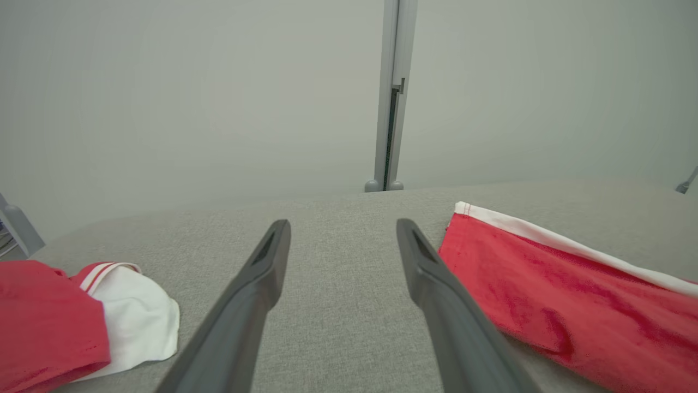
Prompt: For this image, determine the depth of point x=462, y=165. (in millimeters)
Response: Roughly 752 millimeters from the viewpoint.

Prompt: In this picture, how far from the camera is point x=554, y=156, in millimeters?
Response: I'd estimate 765 millimeters.

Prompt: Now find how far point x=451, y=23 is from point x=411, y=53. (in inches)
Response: approx 3.9 inches

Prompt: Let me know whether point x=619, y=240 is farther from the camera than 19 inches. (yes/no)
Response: no

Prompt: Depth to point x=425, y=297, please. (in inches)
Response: About 3.1 inches from the camera.

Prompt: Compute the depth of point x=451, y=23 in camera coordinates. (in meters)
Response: 0.566 meters or so.

